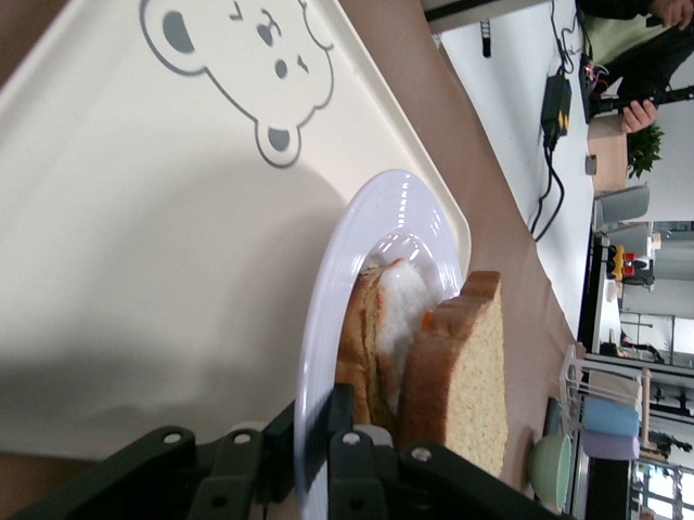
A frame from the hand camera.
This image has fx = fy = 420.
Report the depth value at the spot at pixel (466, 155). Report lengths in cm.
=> 47 cm
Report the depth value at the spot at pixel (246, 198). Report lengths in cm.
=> 22 cm
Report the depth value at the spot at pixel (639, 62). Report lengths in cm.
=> 135 cm
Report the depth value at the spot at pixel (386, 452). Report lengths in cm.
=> 12 cm
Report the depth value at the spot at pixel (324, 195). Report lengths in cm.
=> 27 cm
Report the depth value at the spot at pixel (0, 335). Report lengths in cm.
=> 14 cm
